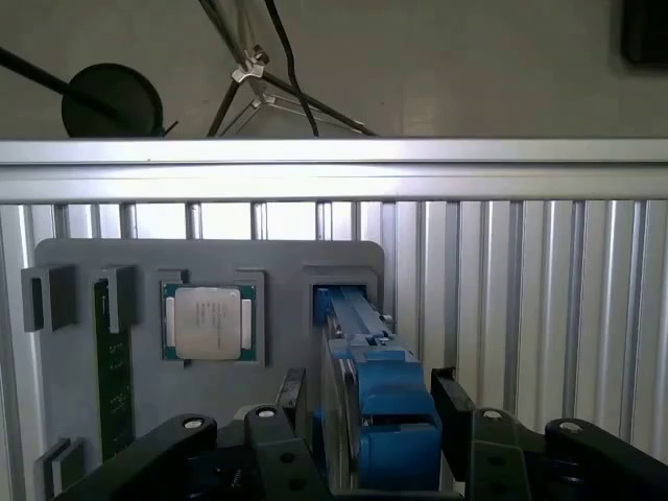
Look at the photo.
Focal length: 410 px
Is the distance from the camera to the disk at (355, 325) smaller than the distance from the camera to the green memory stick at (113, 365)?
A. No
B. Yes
B
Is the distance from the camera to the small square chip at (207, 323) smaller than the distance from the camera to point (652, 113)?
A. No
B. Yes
B
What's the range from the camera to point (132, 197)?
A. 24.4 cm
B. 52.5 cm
A
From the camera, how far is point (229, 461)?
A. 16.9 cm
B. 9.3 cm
B
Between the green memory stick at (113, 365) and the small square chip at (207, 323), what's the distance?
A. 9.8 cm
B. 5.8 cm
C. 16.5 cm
B
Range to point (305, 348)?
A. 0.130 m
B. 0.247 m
B
